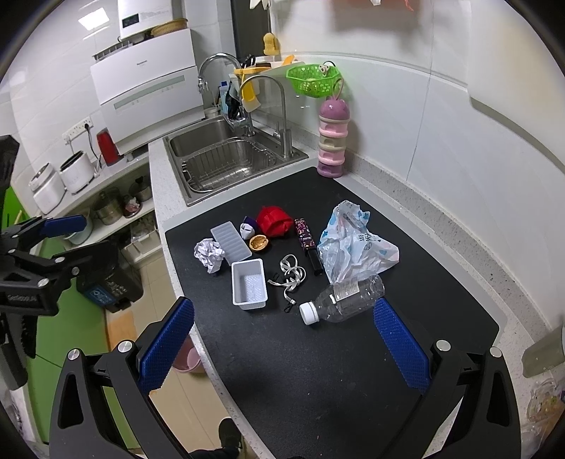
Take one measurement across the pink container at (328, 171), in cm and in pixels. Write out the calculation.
True size ≈ 7.2 cm
Edge pixels: (316, 168), (342, 172)
Size in pixels = √((342 − 316)² + (172 − 168)²) = 26 px
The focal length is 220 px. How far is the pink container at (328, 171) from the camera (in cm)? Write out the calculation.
Distance = focal length × true size / size in pixels = 220 × 7.2 / 26 = 60.9 cm
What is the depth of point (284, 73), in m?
0.484
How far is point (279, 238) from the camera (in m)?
0.442
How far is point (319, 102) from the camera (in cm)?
56.5
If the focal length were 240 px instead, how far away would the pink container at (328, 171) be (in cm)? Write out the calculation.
Distance = focal length × true size / size in pixels = 240 × 7.2 / 26 = 66.5 cm
